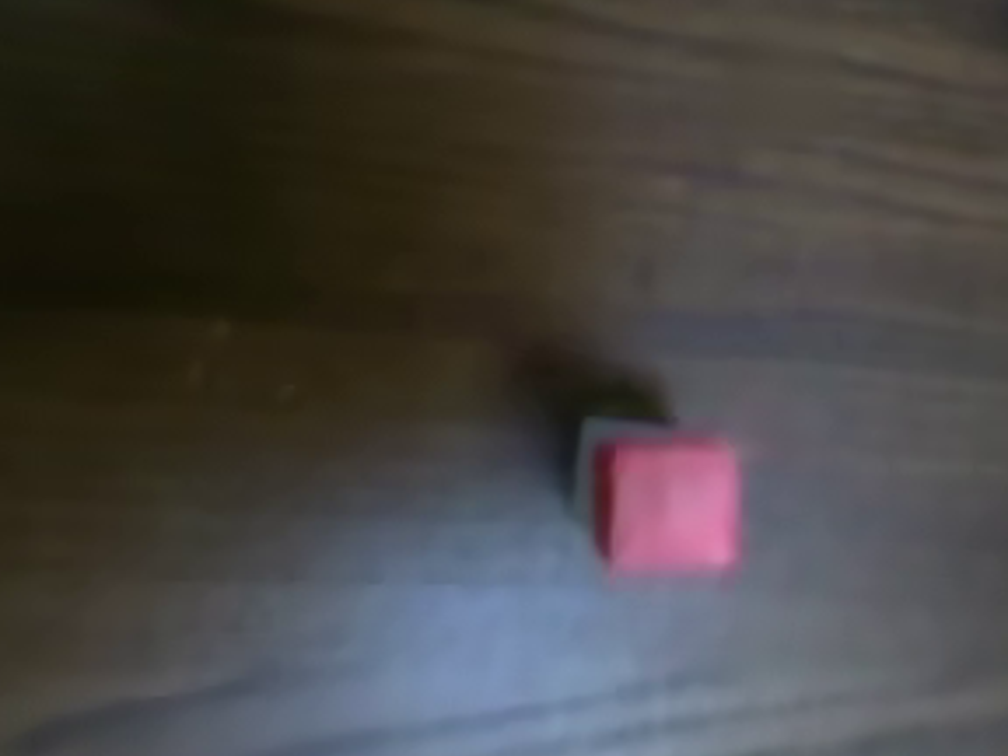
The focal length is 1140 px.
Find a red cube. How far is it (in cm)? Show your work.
Location: (670, 502)
Edges: (596, 505), (740, 505)
Size in pixels = 740 − 596 = 144 px
Physical size ≈ 3.1 cm
Distance = focal length × physical size / size in pixels = 1140 × 3.1 / 144 = 24.5 cm
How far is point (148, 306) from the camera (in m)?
0.257
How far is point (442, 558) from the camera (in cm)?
27.2
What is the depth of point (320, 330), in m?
0.264
